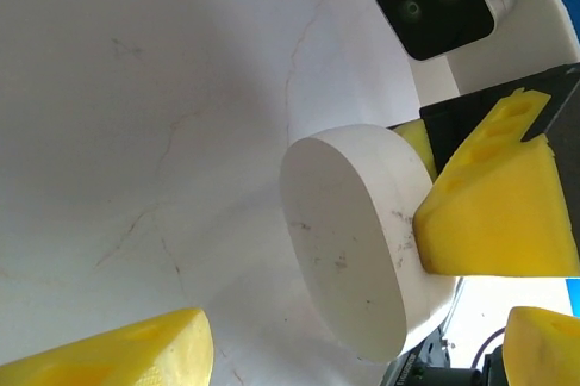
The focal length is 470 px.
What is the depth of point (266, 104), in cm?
33.0
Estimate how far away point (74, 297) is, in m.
0.19
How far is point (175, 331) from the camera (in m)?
0.08
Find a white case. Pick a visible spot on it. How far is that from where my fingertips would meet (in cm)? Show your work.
Where the fingertips would meet: at (357, 330), depth ≈ 9.4 cm
White case: at (349, 241), depth ≈ 10.9 cm
Forward = object depth - fingertip depth = 10.9 - 9.4 = 1.5 cm
Right of the fingertips ≈ -0.2 cm
Down from the fingertips ≈ -1.5 cm
Straight-line distance = √(forward² + right² + down²) = √(1.5² + (-0.2)² + (-1.5)²) = 2.1 cm
